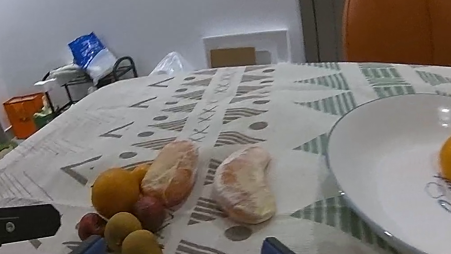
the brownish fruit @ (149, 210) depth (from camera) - 23.3 cm
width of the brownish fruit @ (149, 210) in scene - 2.4 cm
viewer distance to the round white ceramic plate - 23.3 cm
